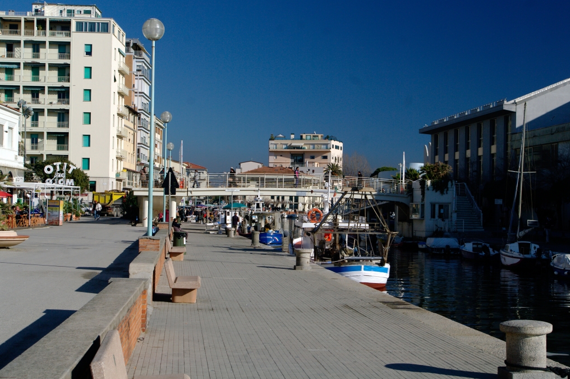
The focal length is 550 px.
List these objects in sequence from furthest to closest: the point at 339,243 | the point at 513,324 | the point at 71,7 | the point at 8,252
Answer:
the point at 71,7, the point at 339,243, the point at 8,252, the point at 513,324

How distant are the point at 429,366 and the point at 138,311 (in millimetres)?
4075

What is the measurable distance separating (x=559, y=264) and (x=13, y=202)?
1410 inches

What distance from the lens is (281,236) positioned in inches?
1655

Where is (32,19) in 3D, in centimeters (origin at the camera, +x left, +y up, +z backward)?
(3260, 2185, -7071)

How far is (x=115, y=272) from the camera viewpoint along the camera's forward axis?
13723 mm

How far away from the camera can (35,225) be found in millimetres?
34860

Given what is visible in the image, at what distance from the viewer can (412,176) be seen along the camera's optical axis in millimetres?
60733

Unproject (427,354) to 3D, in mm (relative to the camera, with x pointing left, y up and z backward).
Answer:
(-2047, -2357, -7867)

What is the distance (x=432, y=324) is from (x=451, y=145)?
6600 centimetres

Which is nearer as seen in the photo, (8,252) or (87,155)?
(8,252)

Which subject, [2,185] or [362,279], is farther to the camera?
[2,185]

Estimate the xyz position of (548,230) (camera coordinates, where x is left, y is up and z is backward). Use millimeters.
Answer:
(-20514, -3191, -42742)

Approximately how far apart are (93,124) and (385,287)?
187 ft

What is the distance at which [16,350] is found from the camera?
6.77 meters

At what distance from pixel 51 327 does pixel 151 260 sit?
274 cm

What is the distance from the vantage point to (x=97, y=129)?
234 feet

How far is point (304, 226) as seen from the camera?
94.3ft

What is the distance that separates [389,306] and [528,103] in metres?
55.6

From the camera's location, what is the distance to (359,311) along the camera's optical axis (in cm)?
1132

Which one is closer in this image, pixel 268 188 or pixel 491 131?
pixel 268 188

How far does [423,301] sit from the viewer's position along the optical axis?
76.3 ft

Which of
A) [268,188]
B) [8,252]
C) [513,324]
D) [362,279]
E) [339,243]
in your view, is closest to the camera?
[513,324]
